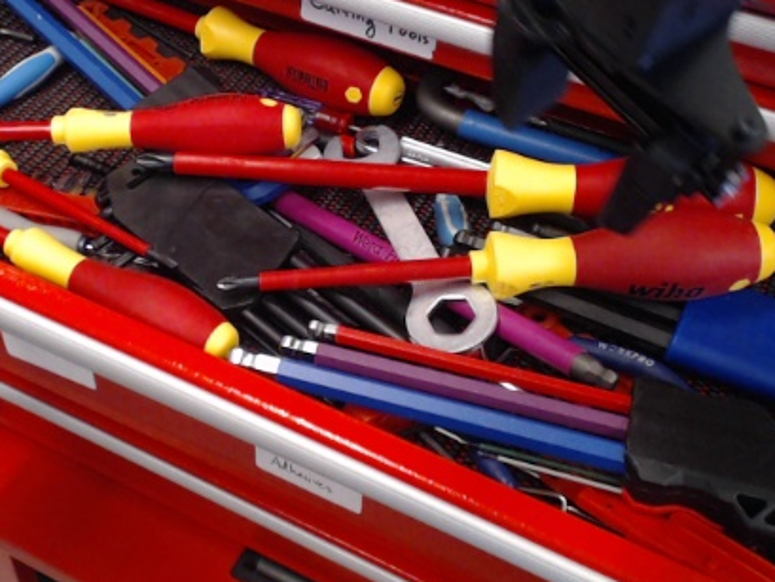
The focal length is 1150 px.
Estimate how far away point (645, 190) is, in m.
0.334
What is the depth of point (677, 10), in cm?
30.0
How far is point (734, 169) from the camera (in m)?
0.318
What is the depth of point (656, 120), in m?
0.329
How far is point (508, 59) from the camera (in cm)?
35.9
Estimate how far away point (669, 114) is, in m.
0.330
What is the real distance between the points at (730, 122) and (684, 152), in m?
0.016
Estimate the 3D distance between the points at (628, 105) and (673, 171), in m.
0.027
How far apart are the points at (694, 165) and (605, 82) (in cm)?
3.7
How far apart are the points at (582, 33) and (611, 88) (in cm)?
2.4
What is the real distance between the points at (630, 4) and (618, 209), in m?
0.074
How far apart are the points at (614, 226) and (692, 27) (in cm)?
7.1
